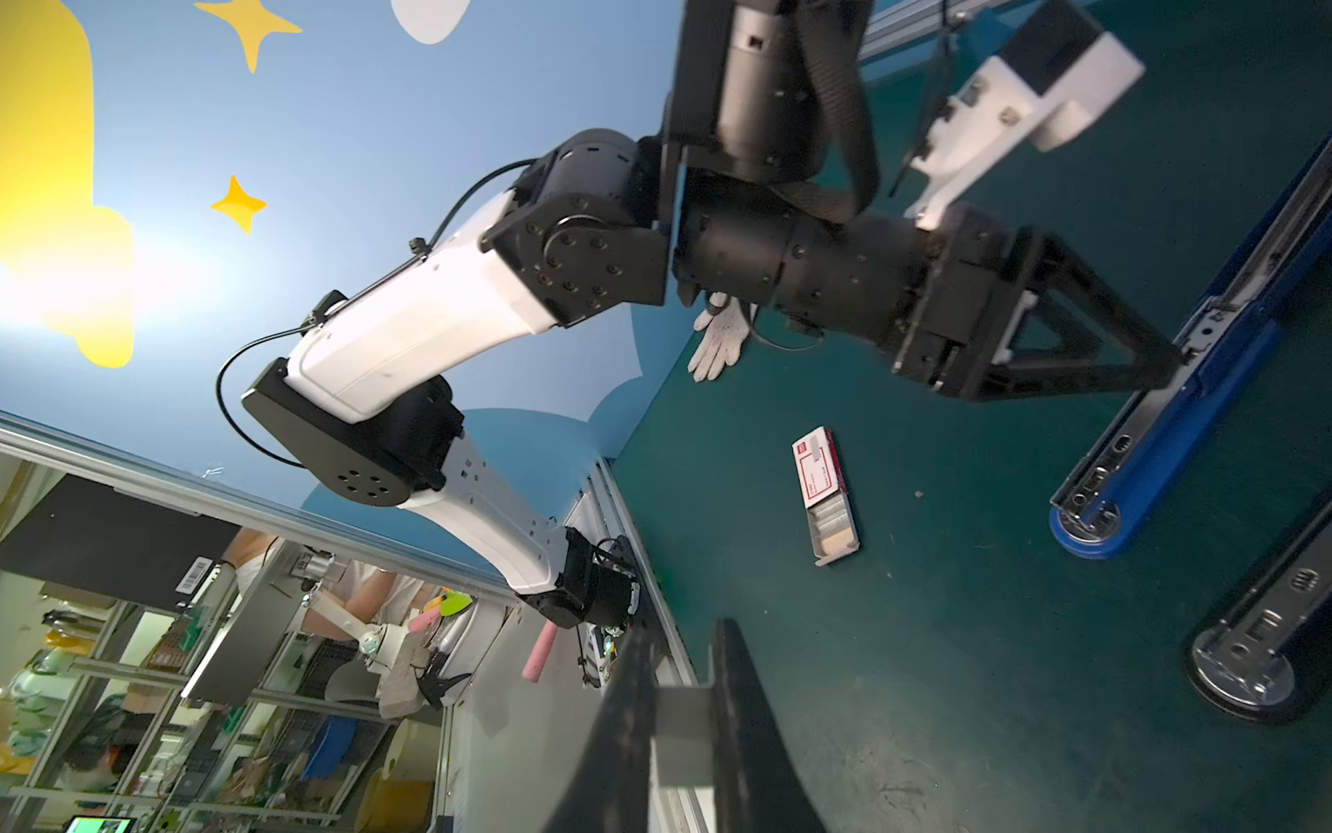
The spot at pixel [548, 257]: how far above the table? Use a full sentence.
Relative to the table, the height of the spot at pixel [548, 257] is 0.322 m.
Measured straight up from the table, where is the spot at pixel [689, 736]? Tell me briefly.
The spot at pixel [689, 736] is 0.289 m above the table.
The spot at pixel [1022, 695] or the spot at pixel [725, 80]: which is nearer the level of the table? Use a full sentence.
Of the spot at pixel [1022, 695] and the spot at pixel [725, 80], the spot at pixel [1022, 695] is lower.
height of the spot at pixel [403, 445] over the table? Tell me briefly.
The spot at pixel [403, 445] is 0.330 m above the table.
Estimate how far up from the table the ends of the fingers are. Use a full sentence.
To bring its tips level with the table, the hand must descend 0.286 m.
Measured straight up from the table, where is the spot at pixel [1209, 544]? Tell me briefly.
The spot at pixel [1209, 544] is 0.000 m above the table.
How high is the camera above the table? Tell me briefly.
The camera is 0.350 m above the table.
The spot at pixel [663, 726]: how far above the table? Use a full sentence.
Relative to the table, the height of the spot at pixel [663, 726] is 0.292 m.
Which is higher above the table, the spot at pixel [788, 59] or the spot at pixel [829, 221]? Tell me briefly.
The one that's higher is the spot at pixel [788, 59].
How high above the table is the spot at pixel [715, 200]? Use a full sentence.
Measured up from the table, the spot at pixel [715, 200] is at 0.276 m.
